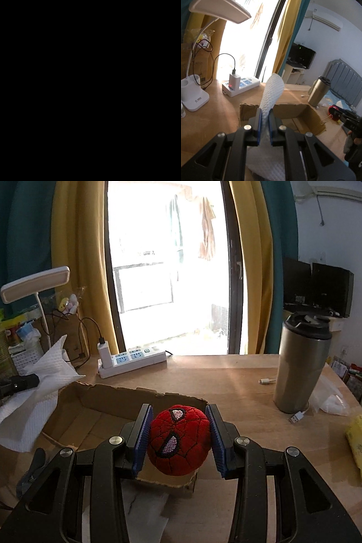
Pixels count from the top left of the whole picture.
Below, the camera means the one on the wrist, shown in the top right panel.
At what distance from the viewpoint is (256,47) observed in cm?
117.2

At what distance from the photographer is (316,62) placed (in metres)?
1.841

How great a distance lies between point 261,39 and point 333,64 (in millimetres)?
1776

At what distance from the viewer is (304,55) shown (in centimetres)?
168.8

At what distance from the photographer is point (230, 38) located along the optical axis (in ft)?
3.293

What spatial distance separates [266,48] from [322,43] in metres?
1.545

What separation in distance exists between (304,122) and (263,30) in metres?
1.287

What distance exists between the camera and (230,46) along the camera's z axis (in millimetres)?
1056

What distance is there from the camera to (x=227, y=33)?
3.017 feet

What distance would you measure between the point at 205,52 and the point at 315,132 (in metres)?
0.507

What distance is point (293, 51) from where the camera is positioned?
1667mm

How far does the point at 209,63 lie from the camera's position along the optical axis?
330 millimetres

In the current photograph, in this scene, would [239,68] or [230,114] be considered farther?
[239,68]

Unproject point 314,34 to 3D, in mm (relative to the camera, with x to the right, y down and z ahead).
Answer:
(1132, -1402, 1597)

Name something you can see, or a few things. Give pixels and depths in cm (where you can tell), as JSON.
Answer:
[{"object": "ball", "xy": [335, 117]}, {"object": "white paper towel", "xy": [271, 94], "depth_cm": 13.3}, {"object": "desk lamp", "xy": [193, 96], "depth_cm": 19.5}, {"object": "open cardboard box", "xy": [292, 110], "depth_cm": 29.0}]

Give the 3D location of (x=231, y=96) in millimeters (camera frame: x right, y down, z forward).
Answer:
(-152, 22, 302)

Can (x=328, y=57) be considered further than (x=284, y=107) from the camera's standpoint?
Yes

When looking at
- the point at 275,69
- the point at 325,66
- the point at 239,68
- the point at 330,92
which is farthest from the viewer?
the point at 325,66
